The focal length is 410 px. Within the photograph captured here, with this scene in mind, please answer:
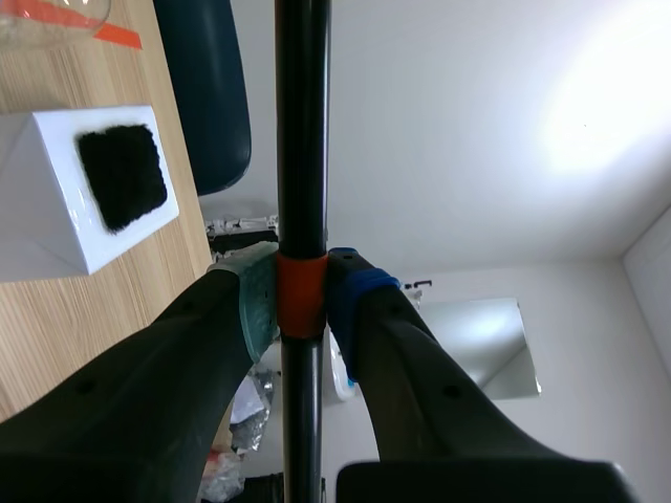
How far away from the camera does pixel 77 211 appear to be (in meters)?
0.28

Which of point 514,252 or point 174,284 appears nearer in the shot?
point 174,284

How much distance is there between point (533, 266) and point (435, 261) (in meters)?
0.68

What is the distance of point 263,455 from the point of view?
216.0 centimetres

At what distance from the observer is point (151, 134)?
0.37m

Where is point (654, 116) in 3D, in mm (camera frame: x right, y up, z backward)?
(1277, 542, -1653)

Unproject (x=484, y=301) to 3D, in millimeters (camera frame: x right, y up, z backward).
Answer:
(881, -321, -2532)

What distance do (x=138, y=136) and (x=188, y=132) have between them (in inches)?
12.35

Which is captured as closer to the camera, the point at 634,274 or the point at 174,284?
the point at 174,284

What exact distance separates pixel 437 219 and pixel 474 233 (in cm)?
26.9

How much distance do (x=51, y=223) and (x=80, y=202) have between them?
22 mm

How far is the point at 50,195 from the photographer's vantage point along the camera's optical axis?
0.26m

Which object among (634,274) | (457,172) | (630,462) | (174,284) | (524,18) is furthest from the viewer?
(634,274)

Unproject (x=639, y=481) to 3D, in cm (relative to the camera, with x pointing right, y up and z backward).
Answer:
(152.4, -119.4, -208.0)

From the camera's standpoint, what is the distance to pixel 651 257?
2345mm

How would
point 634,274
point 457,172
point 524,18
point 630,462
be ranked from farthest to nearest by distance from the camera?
point 634,274, point 630,462, point 457,172, point 524,18

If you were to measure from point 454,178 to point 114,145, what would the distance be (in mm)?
1744

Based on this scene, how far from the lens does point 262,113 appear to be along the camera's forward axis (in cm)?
150.8

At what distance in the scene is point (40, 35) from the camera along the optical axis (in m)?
0.30

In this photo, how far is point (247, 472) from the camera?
83.02 inches

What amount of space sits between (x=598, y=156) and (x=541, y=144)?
12.20 inches

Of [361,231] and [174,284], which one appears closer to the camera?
[174,284]

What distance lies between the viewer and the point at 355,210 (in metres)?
2.04
